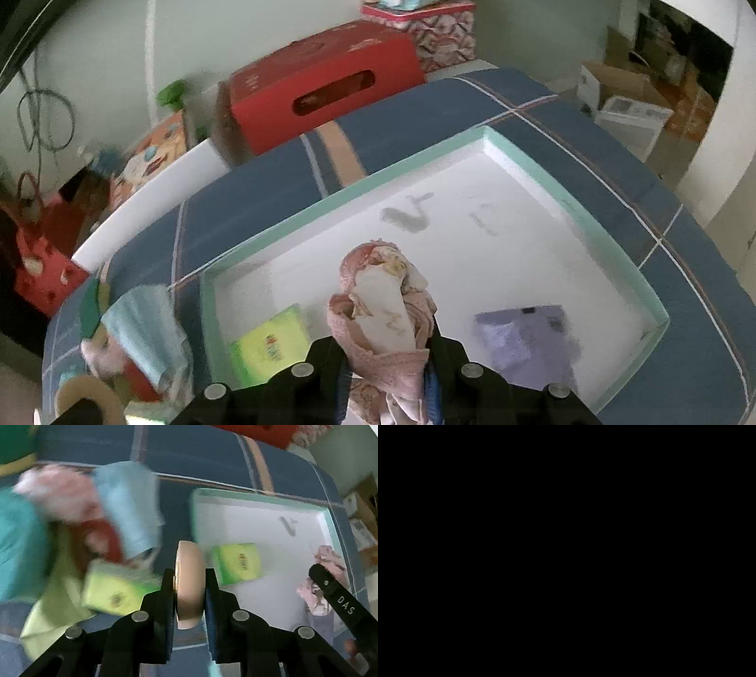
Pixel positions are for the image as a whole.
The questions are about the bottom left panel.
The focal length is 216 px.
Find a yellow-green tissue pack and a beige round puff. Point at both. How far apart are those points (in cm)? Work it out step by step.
Yellow-green tissue pack: pixel (238, 564), depth ~ 23.6 cm
Beige round puff: pixel (187, 577), depth ~ 10.1 cm
Difference across the image ~ 6.3 cm
Depth difference = 23.6 - 10.1 = 13.5 cm
Straight-line distance = sqrt(difference across the image**2 + depth difference**2) = sqrt(6.3**2 + 13.5**2) = 14.9 cm
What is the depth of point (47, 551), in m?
0.16
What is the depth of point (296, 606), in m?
0.27
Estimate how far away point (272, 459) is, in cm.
41.3
